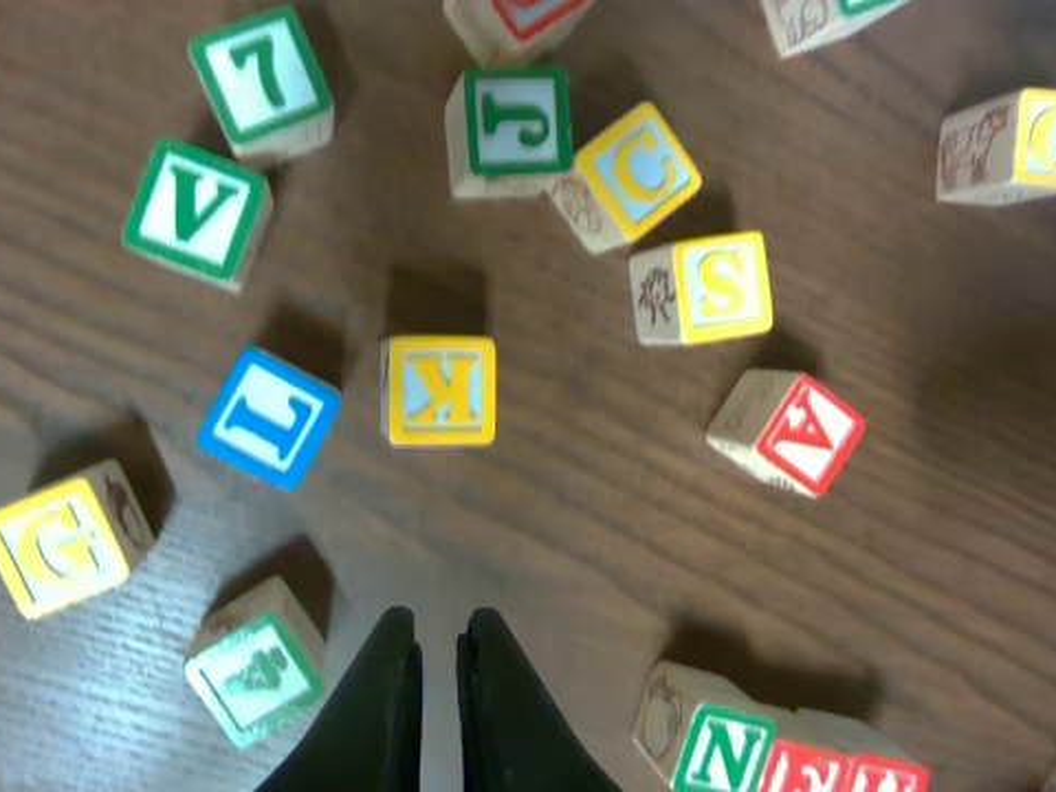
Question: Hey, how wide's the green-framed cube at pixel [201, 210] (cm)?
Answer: 3.2cm

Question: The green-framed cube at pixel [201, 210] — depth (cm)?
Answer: 18.6cm

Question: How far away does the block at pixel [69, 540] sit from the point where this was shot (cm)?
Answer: 18.7cm

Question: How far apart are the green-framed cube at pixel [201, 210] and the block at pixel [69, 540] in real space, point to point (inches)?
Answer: 3.7in

